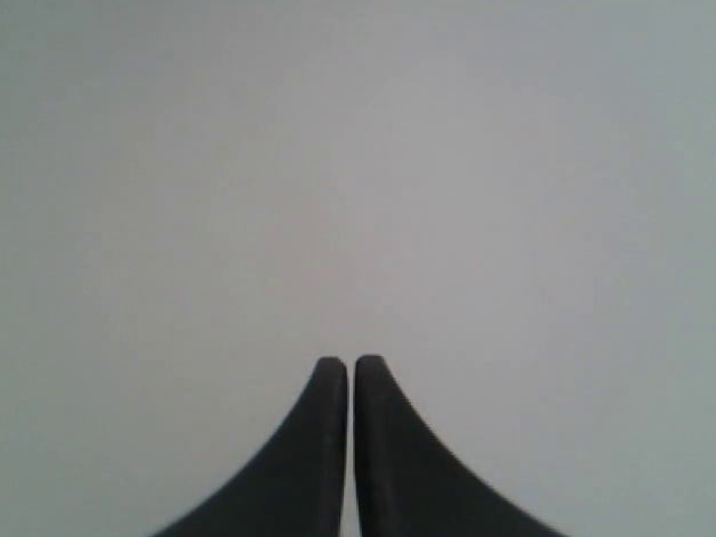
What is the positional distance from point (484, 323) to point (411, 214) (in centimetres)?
8.2

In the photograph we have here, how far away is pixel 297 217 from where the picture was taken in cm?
35.2

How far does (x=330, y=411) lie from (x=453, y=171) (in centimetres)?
29.1

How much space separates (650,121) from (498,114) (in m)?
0.10

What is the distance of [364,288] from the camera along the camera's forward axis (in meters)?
0.35

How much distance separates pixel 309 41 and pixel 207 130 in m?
0.09

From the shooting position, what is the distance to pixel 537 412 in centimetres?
34.6

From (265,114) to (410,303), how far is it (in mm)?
153

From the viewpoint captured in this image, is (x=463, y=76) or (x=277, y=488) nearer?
(x=277, y=488)

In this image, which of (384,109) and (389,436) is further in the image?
(384,109)

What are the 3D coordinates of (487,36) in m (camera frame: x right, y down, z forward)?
(0.088, -0.157, 0.376)

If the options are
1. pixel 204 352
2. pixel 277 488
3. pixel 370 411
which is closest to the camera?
pixel 277 488

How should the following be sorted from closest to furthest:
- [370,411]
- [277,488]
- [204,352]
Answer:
[277,488] → [370,411] → [204,352]

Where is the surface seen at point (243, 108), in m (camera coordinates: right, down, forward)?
(-0.074, -0.103, 0.359)

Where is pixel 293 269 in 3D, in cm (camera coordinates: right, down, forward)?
(-4.0, 0.0, 34.7)

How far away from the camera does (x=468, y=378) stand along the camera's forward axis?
1.134 feet

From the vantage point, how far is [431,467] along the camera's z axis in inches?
3.00

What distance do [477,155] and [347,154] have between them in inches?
3.34

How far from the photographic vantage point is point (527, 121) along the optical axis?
370 mm

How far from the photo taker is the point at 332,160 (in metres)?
0.36

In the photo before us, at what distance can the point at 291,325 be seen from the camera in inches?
13.48

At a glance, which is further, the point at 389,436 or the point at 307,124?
the point at 307,124

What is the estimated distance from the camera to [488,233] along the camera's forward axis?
358 millimetres
